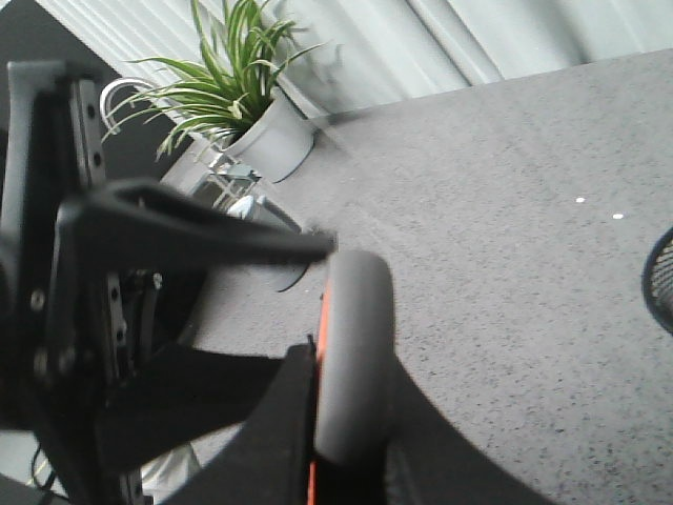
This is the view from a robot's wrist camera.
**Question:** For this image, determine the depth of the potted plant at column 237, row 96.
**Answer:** The distance between the lens and the potted plant at column 237, row 96 is 96.6cm.

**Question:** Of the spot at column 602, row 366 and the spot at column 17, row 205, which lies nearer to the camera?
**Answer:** Comparing the spot at column 602, row 366 with the spot at column 17, row 205, the nearer to the camera is the spot at column 17, row 205.

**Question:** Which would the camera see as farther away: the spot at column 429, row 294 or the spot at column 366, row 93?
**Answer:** Looking at the spot at column 429, row 294 and the spot at column 366, row 93, the one further back is the spot at column 366, row 93.

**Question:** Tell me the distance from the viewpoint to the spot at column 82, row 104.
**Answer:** The estimated depth of the spot at column 82, row 104 from the camera is 16.2cm.

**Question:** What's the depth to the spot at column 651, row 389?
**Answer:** The depth of the spot at column 651, row 389 is 32.7cm.

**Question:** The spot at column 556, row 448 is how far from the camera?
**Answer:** In this image, the depth of the spot at column 556, row 448 is roughly 34.3cm.

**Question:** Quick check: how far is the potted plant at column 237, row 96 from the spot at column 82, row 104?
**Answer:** Measured point to point, the potted plant at column 237, row 96 and the spot at column 82, row 104 are 84.3cm apart.

